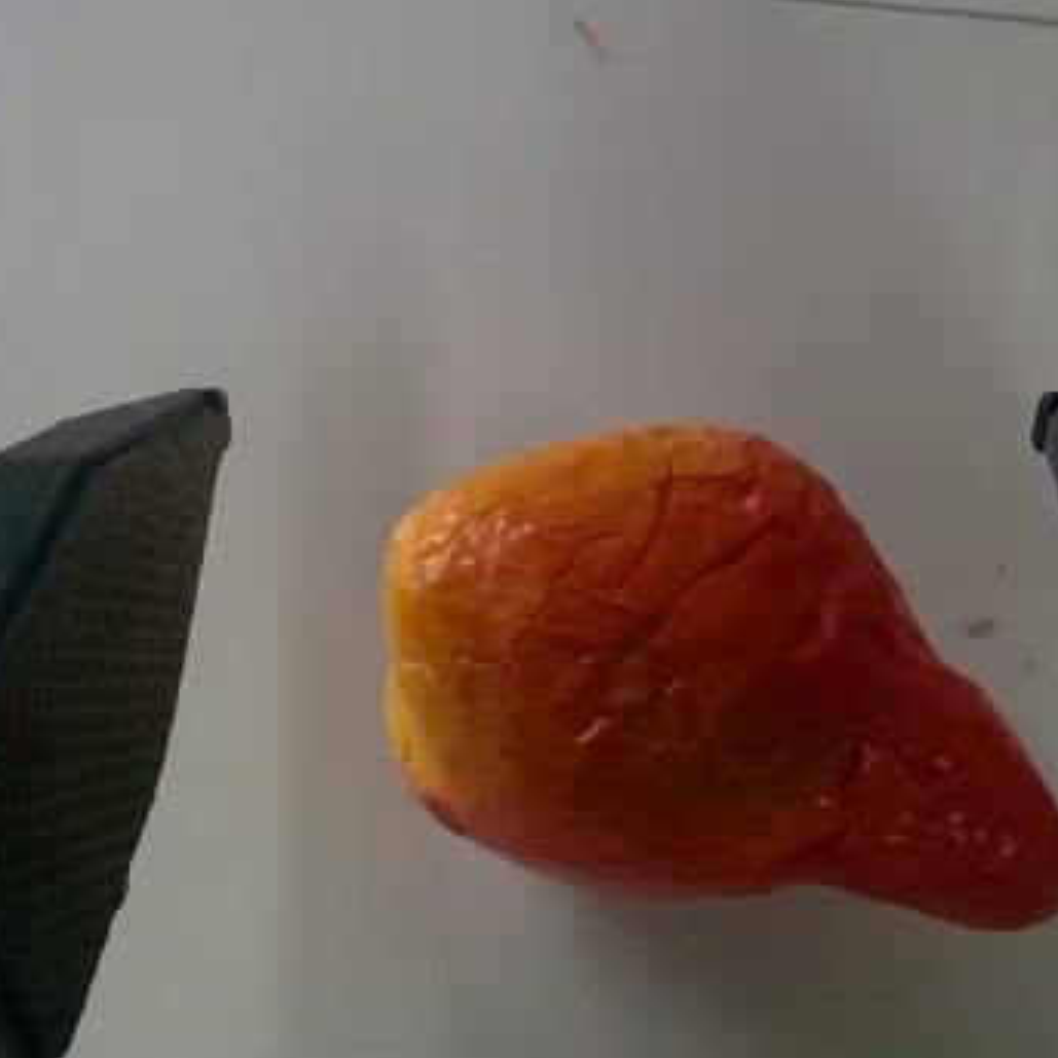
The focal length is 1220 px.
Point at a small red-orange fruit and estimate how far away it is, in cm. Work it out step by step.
Pixel: (714, 670)
Opposite edges: (385, 633), (981, 691)
Apparent span = √((981 − 385)² + (691 − 633)²) = 599 px
Actual span ≈ 6.0 cm
Distance from the camera = focal length × actual span ÷ apparent span = 1220 × 6.0 ÷ 599 = 12.2 cm
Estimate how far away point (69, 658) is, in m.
0.07
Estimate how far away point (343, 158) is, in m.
0.20
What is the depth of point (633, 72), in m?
0.22
